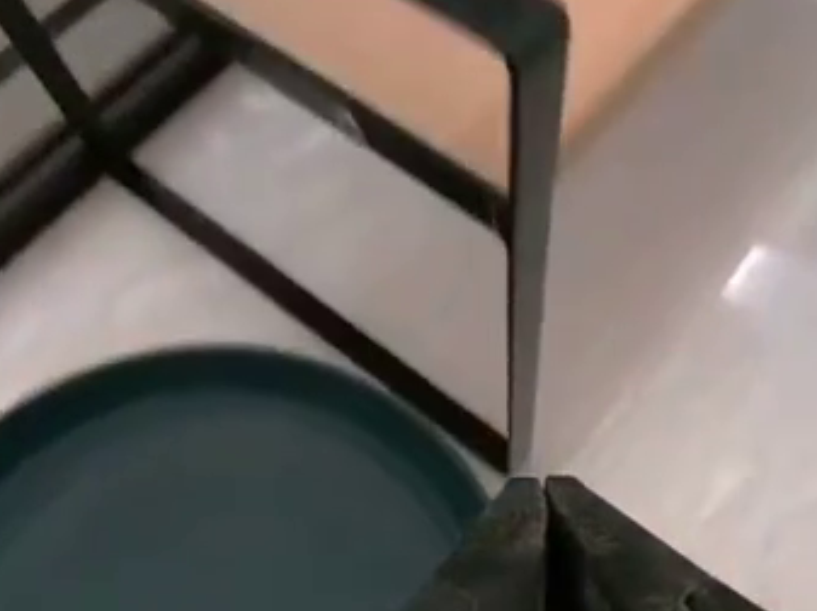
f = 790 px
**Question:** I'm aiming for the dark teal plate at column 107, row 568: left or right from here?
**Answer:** left

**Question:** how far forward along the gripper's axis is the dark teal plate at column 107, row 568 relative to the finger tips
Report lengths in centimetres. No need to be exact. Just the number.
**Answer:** 11

